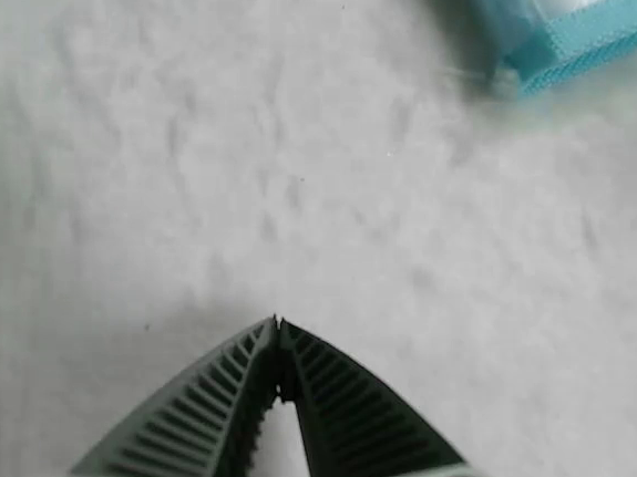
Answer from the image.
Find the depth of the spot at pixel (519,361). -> I'd say 14 centimeters.
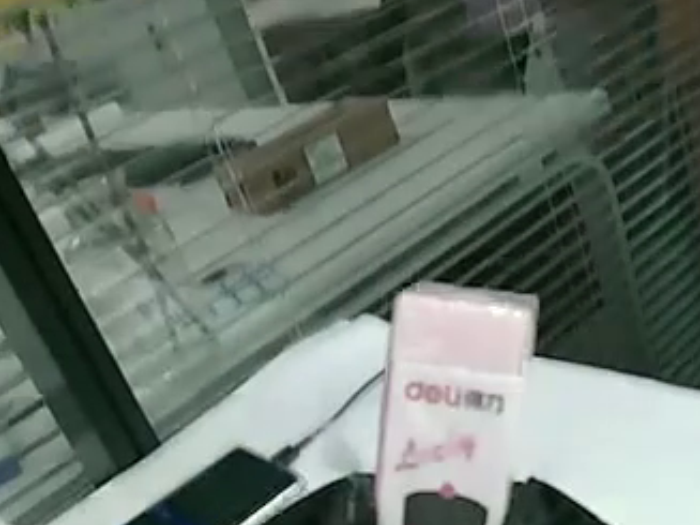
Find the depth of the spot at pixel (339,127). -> I'd say 80 centimeters.
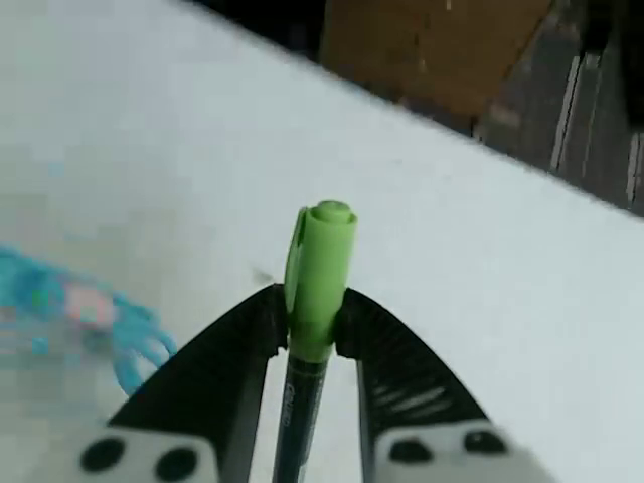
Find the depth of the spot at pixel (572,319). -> I'd say 35 centimeters.
